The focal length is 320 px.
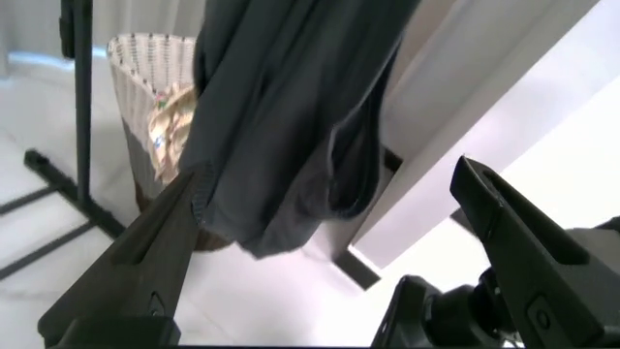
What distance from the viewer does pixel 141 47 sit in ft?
2.235

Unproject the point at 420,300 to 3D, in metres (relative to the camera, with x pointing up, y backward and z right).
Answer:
(-0.181, -0.458, 0.164)

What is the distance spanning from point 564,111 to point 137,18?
140.8 cm

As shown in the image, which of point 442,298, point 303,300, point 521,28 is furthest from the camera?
point 521,28

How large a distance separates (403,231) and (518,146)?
1.177 ft

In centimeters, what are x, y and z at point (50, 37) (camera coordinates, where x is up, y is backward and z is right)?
(45.7, -102.5, -84.8)

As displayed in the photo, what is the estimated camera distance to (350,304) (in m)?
0.985

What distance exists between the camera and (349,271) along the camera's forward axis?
104.8cm

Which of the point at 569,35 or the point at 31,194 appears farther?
the point at 31,194

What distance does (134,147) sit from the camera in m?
0.694

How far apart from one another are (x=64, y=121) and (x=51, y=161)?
0.173 meters

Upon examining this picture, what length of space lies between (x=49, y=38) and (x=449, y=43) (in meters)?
1.460

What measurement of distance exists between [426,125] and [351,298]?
35.20 inches

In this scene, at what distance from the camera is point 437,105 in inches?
56.01

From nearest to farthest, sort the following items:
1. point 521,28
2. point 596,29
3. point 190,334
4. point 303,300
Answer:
point 596,29, point 190,334, point 303,300, point 521,28

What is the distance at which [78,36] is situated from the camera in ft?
1.704

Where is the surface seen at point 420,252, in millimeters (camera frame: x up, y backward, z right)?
(-319, -1308, 467)

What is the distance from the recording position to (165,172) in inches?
22.15

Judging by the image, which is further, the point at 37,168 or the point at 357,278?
the point at 357,278

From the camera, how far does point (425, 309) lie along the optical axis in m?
0.447

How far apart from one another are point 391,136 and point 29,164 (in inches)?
54.48

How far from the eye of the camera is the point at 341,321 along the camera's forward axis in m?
0.932

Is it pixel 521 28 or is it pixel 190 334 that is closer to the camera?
pixel 190 334
